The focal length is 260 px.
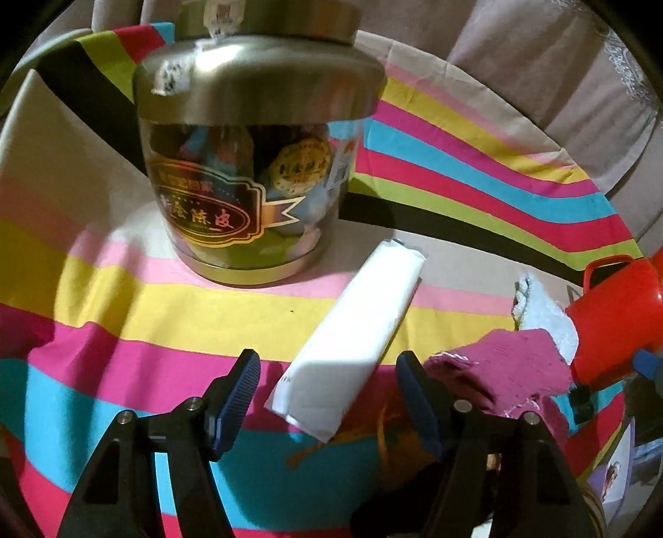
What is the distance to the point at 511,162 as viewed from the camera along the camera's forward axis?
15.11 inches

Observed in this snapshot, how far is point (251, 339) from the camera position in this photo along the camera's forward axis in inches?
5.84

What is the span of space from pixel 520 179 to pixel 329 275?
1.660ft

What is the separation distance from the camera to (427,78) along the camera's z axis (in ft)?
0.936

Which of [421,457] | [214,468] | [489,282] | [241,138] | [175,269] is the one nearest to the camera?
[241,138]

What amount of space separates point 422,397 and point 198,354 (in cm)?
12.3

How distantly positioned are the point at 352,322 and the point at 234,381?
0.067m

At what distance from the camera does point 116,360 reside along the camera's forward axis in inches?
4.33

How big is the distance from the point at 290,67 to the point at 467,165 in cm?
42.8

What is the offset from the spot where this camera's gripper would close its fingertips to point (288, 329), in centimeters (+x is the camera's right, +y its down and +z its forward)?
(-2.5, -0.7, 2.7)

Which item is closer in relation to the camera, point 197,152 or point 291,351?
point 197,152

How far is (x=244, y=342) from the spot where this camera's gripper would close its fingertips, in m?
0.052

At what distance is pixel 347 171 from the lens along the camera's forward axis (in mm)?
125

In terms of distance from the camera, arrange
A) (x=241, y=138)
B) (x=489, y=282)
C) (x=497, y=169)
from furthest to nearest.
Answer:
(x=497, y=169) > (x=489, y=282) > (x=241, y=138)

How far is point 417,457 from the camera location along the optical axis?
0.413 ft

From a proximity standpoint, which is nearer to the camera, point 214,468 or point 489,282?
point 214,468

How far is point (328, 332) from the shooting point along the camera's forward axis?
12.8 cm

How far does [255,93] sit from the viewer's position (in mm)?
65

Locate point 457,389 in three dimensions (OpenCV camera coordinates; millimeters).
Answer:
(76, 62, 128)

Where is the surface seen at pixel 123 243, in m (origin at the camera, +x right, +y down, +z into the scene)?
(-0.150, -0.031, 0.142)

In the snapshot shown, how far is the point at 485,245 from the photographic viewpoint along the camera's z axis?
26.2 centimetres

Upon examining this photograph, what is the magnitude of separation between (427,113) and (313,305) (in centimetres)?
38.3

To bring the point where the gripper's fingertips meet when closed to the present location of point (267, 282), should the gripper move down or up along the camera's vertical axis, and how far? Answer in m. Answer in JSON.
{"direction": "up", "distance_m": 0.036}

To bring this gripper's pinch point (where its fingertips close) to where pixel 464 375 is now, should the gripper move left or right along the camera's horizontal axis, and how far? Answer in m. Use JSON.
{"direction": "right", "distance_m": 0.079}

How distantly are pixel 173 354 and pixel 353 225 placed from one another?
0.576ft

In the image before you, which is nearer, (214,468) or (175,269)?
(214,468)

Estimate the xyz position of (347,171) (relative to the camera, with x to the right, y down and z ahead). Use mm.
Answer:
(10, -60, 126)
